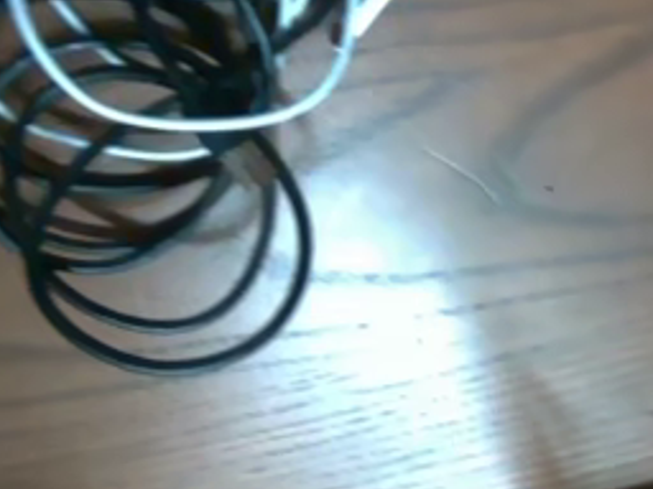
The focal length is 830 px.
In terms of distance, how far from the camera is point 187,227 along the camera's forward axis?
275 millimetres

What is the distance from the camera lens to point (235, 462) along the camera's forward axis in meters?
0.33

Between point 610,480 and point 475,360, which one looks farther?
point 610,480

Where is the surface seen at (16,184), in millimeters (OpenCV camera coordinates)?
(-90, -18, 261)

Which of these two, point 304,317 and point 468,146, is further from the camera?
point 304,317

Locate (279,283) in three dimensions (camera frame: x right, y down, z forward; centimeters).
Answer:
(-1.6, 1.4, 30.2)

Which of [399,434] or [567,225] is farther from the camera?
[399,434]

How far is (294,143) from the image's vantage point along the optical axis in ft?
0.92

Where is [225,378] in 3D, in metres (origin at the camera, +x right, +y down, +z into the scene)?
(-0.036, 0.050, 0.318)

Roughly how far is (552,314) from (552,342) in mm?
13

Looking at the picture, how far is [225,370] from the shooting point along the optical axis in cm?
31.6

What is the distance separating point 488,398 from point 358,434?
0.176 feet

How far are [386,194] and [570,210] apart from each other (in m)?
0.07

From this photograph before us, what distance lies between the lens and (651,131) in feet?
0.92

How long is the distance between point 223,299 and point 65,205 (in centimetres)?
6.1

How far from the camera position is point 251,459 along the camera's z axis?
0.33 metres

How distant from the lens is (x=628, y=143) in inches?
11.16

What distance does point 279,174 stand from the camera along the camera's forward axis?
258 mm

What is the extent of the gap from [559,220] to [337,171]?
83 mm

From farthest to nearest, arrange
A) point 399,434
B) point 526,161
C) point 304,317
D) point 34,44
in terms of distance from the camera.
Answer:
point 399,434 → point 304,317 → point 526,161 → point 34,44

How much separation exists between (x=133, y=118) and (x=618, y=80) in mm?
158

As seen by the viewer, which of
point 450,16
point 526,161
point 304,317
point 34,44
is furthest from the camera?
point 304,317

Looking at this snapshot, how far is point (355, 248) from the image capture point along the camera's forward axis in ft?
0.98
